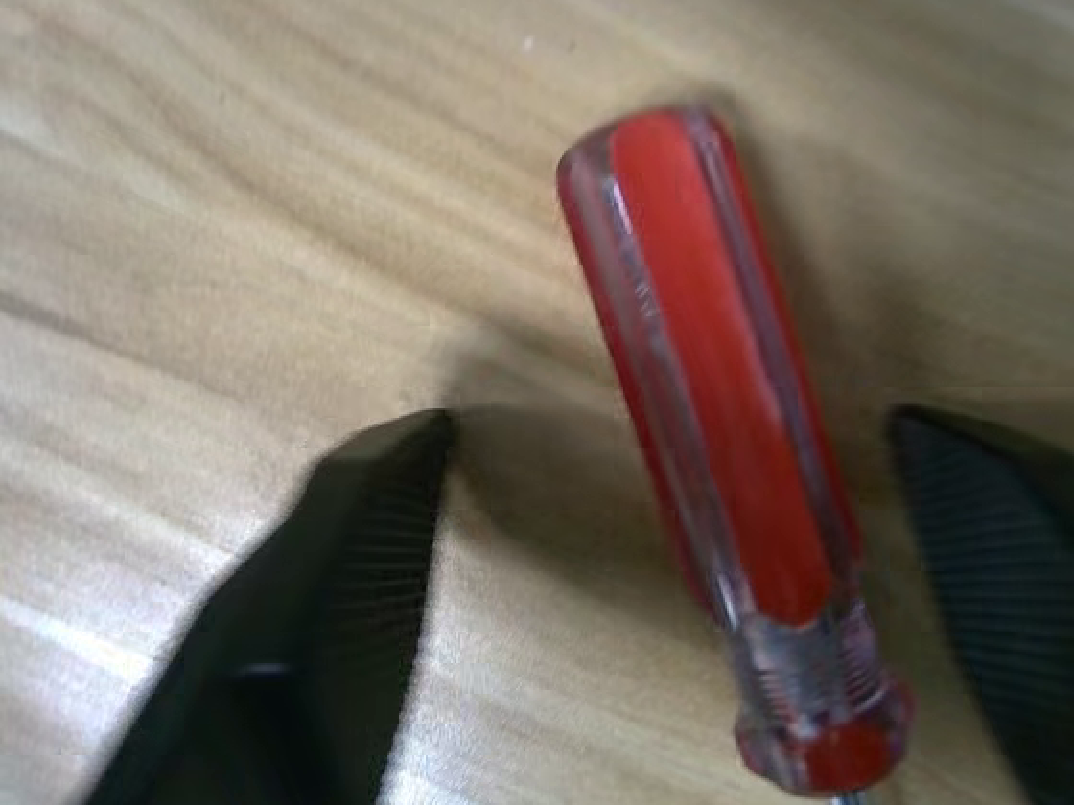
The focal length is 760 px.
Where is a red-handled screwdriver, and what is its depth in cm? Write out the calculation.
Position in the image: (710, 395)
Endpoints: (654, 484), (824, 430)
Size in pixels = sqrt((824 - 654)^2 + (484 - 430)^2) = 178 px
True size ≈ 2.1 cm
Depth = focal length * true size / size in pixels = 760 * 2.1 / 178 = 9.0 cm
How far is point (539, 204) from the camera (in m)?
0.106
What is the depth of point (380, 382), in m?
0.105
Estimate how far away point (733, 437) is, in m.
0.087
